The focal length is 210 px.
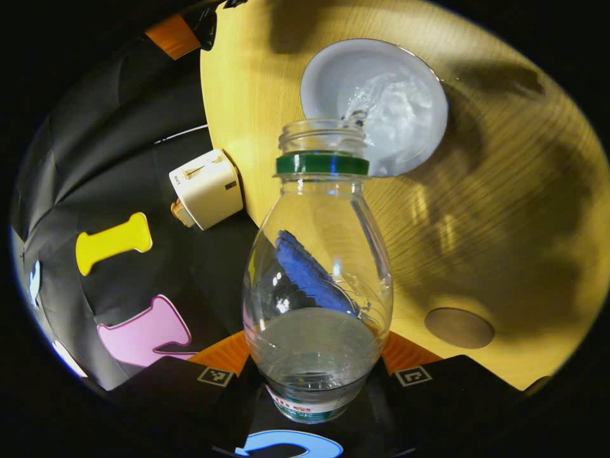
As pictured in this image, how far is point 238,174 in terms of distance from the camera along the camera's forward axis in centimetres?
46.2

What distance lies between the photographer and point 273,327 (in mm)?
71

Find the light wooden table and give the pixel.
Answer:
[512, 210]

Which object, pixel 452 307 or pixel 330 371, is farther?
pixel 452 307

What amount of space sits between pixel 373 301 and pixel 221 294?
42.0 cm

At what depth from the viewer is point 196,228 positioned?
1.587ft

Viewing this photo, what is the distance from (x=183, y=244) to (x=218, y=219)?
4.89 inches

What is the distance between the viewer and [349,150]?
7.3cm

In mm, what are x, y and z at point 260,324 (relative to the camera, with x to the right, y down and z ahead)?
(-18, 44, 73)

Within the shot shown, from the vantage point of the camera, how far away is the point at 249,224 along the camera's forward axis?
0.55 meters

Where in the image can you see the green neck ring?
(322,165)

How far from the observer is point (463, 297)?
14.5cm

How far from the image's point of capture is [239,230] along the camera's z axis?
1.745 ft

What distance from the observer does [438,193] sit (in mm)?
129

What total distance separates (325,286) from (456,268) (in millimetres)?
150

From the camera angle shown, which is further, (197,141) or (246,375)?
(197,141)

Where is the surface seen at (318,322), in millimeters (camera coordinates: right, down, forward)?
(5, 39, 68)

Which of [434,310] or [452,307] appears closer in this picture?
[452,307]

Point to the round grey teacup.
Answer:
(410, 83)

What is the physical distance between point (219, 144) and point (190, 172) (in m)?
0.13
